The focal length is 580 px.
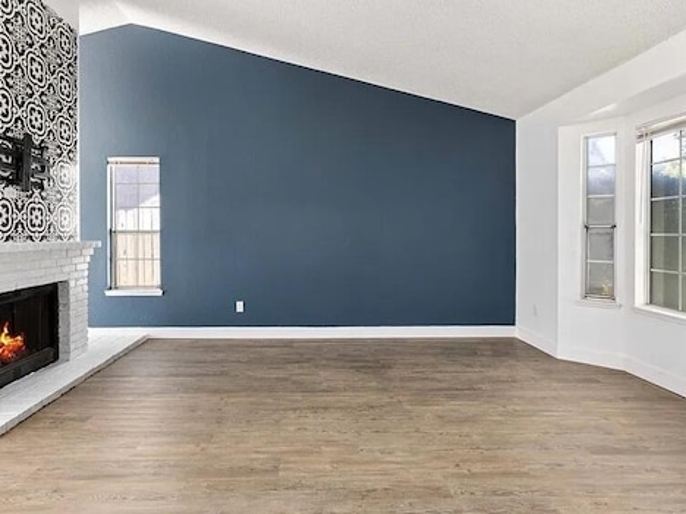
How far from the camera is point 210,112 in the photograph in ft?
22.3

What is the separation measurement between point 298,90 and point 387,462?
4.93 meters

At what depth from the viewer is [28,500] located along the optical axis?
2.60 meters

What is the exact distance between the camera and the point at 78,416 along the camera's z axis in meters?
3.81

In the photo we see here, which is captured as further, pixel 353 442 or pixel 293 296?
pixel 293 296

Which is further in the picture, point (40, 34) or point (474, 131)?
point (474, 131)

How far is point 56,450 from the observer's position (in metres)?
3.20

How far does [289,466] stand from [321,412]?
944mm

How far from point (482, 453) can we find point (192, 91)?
532 centimetres

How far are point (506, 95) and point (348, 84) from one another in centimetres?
187

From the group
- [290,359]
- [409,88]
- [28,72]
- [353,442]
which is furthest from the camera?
[409,88]

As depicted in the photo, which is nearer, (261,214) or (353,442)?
(353,442)

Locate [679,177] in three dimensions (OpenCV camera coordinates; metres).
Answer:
(2.65, -0.63, 4.68)

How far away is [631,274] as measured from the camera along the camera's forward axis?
205 inches

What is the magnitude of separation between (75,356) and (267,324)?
88.7 inches

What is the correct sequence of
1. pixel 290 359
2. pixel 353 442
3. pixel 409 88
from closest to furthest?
pixel 353 442 < pixel 290 359 < pixel 409 88

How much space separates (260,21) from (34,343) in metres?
3.55

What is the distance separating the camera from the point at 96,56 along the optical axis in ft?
22.0

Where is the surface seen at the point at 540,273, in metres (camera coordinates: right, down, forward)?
(2.11, 0.17, 6.34)

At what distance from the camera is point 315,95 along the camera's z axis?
6.89 meters

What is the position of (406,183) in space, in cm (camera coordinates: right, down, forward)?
(76, -88, 699)

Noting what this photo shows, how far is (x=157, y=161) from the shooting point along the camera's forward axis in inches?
267

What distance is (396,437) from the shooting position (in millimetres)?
3460
